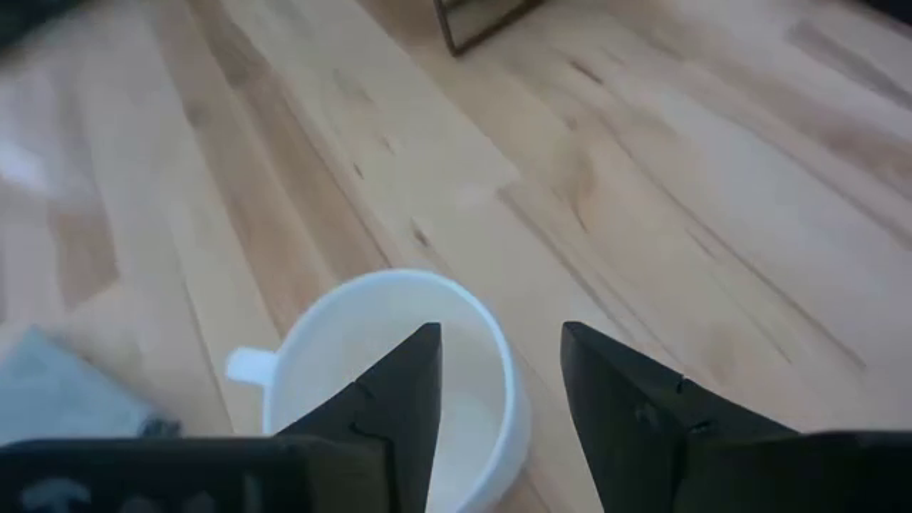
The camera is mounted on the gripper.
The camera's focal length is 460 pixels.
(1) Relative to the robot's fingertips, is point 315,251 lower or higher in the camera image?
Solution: Point 315,251 is higher in the camera image.
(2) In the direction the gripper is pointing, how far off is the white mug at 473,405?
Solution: Close to 9.4 cm.
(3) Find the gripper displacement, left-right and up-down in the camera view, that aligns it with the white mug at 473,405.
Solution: Adjust 0.3 cm left and 9.3 cm down.
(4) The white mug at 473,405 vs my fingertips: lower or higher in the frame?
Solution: In the frame, the white mug at 473,405 appears lower than the fingertips.
